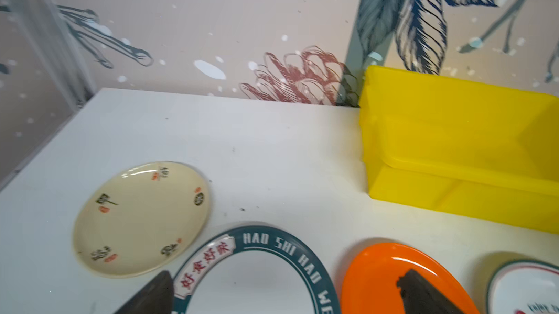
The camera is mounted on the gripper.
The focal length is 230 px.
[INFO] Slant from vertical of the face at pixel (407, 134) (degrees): 89
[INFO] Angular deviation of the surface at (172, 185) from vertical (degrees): 77
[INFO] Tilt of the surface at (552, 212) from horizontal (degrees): 85
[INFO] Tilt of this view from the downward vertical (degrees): 44
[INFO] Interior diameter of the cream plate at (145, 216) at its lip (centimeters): 13.9
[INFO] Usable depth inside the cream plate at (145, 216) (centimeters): 1.4
